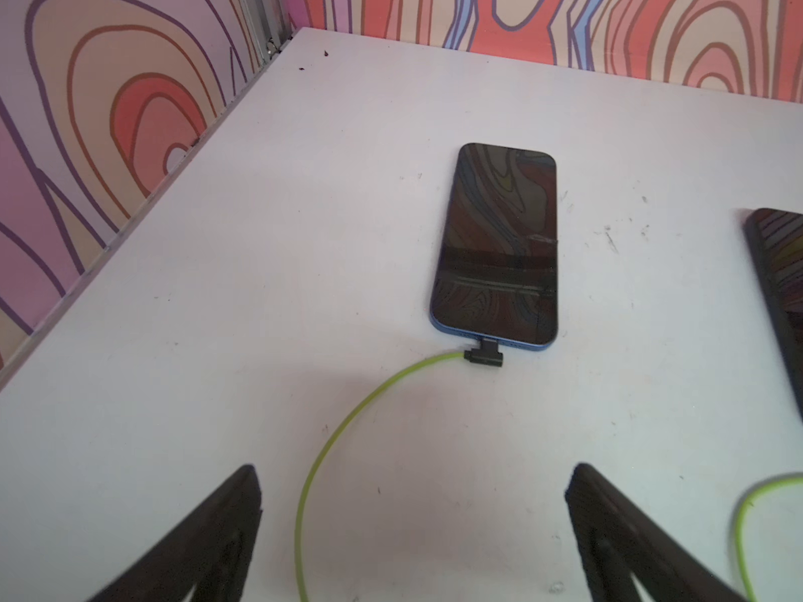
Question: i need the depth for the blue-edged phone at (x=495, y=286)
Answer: Maybe 0.195 m.

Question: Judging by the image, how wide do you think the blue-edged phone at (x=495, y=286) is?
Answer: About 0.070 m, judging by the image.

